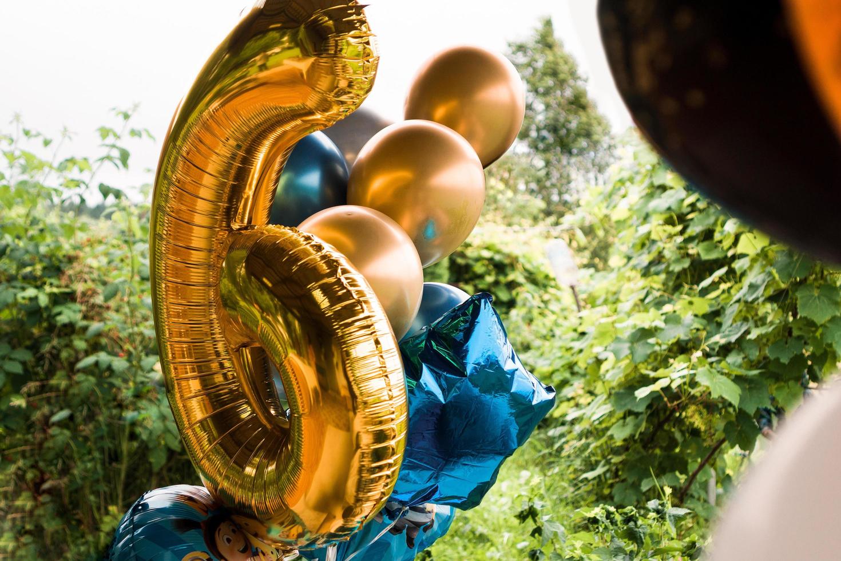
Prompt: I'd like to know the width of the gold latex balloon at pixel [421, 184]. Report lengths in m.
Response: about 0.27 m

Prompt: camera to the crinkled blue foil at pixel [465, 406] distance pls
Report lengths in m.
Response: about 2.04 m

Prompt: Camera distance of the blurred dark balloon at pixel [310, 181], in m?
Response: about 2.23 m

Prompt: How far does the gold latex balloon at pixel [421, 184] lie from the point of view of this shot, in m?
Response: about 2.14 m

